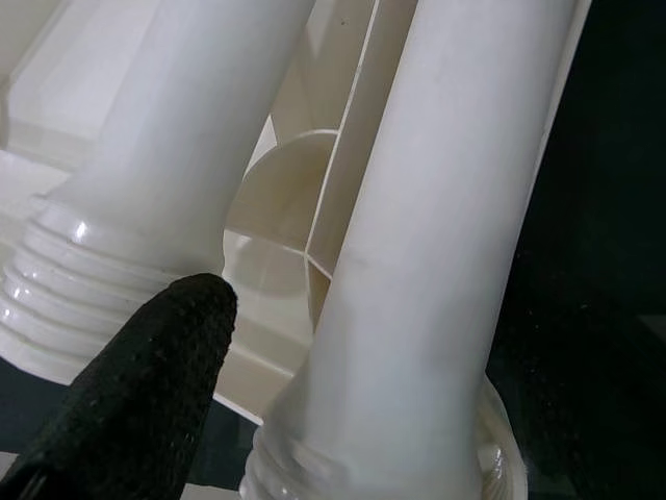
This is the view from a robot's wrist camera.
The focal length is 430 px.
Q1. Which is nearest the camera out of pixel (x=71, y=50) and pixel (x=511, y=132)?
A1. pixel (x=511, y=132)

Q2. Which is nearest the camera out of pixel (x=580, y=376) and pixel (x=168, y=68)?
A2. pixel (x=580, y=376)

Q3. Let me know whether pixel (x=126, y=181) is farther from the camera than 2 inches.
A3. yep

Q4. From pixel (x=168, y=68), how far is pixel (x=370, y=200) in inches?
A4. 2.2

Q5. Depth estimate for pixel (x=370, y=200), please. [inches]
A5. 3.4

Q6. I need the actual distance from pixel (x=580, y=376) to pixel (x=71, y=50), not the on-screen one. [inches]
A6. 11.1

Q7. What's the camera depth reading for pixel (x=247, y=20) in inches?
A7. 3.8

